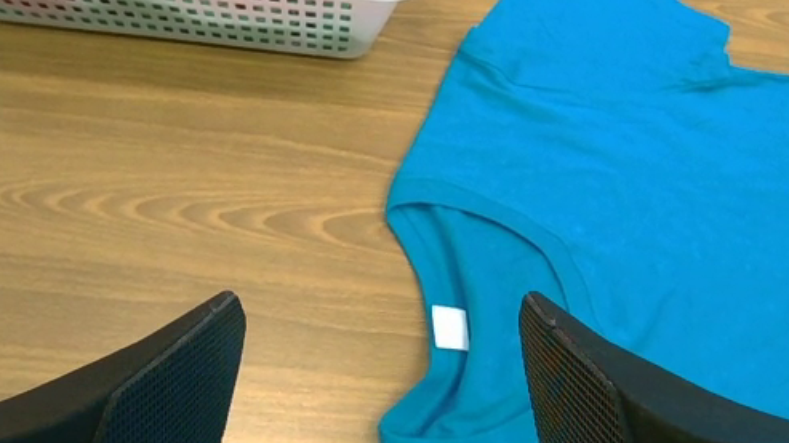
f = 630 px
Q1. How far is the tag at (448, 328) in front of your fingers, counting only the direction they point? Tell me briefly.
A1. Approx. 10.9 cm.

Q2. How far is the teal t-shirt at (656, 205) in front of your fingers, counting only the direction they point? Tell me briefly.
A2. Approx. 20.5 cm.

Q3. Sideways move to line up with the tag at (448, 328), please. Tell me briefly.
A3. Should be 3.3 cm to the right.

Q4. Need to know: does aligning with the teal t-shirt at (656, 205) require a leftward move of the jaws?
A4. nope

